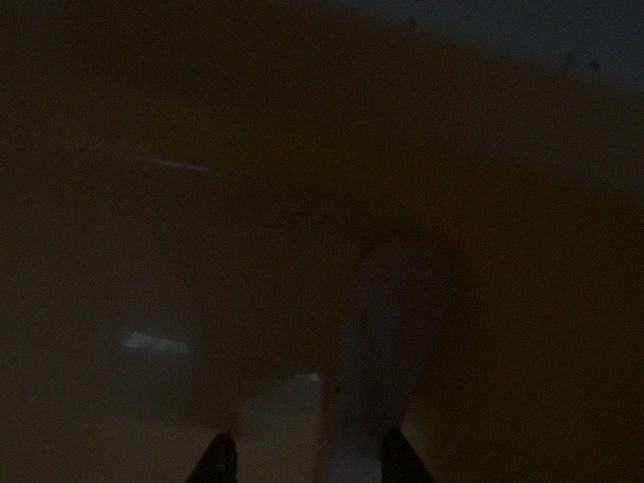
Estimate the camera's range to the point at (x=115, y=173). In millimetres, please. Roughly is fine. 79
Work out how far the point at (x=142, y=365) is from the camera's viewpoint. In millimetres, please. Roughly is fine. 92
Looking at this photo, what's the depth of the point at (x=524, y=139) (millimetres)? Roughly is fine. 91
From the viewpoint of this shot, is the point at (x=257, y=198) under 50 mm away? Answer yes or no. No
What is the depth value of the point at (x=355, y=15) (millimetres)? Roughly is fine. 78
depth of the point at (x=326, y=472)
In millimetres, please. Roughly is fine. 101
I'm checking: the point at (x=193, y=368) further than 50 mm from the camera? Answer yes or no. Yes
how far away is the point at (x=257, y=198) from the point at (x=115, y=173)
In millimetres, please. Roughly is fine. 32
